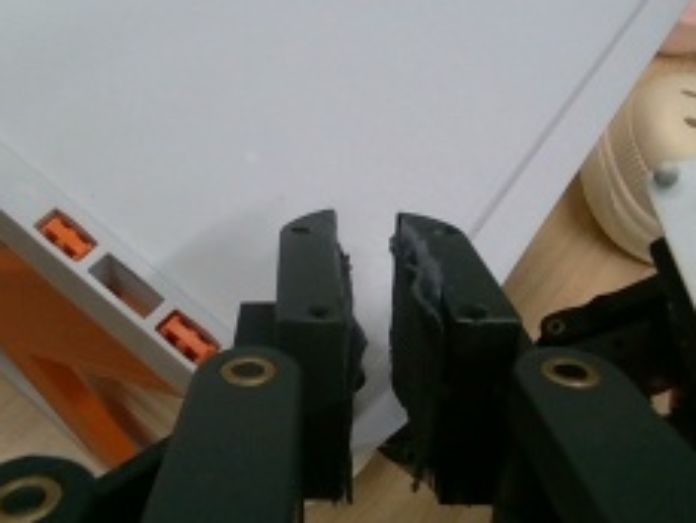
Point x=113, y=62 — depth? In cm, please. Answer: 12.0 cm
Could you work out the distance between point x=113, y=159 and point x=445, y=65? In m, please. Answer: 0.073 m
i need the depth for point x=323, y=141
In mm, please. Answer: 125 mm
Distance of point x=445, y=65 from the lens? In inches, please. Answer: 5.6 in
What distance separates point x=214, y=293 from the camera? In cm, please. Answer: 9.3 cm
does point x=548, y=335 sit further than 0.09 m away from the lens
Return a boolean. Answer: true
